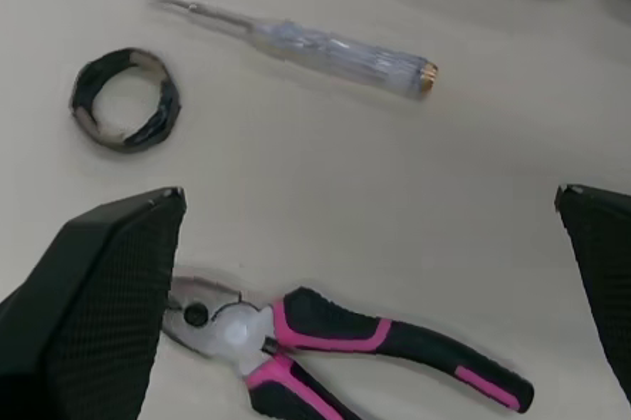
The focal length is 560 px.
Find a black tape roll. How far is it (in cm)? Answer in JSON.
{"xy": [117, 61], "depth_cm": 24.2}
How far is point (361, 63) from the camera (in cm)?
23.8
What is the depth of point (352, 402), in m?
0.21
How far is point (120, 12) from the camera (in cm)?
25.6
